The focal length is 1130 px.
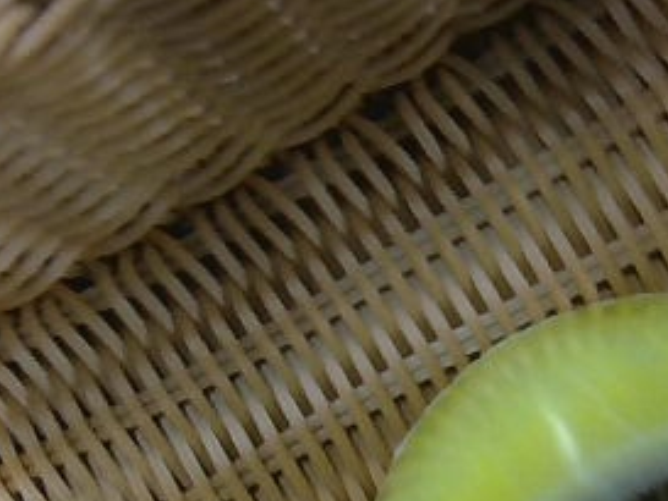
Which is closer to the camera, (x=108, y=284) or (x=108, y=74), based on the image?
(x=108, y=74)

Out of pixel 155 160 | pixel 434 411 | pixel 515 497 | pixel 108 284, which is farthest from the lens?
pixel 108 284

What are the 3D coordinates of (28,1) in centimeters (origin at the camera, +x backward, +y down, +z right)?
(-17.2, -3.7, -4.5)

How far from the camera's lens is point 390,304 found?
229 mm

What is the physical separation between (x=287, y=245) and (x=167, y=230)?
25mm

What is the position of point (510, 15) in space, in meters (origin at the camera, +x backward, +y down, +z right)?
(-0.231, -0.047, 0.036)

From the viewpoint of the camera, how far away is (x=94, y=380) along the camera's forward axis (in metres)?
0.235

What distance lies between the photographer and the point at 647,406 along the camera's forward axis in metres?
0.170

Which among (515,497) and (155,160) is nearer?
(515,497)

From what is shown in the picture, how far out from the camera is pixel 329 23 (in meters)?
0.207

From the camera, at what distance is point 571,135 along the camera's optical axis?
0.747 ft

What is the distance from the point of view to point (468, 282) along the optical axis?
0.744ft

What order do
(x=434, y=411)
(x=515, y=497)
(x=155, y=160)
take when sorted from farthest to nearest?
(x=155, y=160), (x=434, y=411), (x=515, y=497)

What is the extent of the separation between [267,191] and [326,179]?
1.2cm

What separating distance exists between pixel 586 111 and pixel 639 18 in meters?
0.022

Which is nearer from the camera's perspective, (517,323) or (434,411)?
(434,411)

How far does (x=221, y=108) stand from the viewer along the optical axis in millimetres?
212

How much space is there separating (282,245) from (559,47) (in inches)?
2.70

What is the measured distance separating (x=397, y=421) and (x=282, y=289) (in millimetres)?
36

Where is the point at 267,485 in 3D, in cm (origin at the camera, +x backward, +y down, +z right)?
(-23.0, 4.8, -1.4)

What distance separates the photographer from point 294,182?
233 mm

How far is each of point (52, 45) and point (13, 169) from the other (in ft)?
0.106

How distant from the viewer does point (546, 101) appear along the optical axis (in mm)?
228
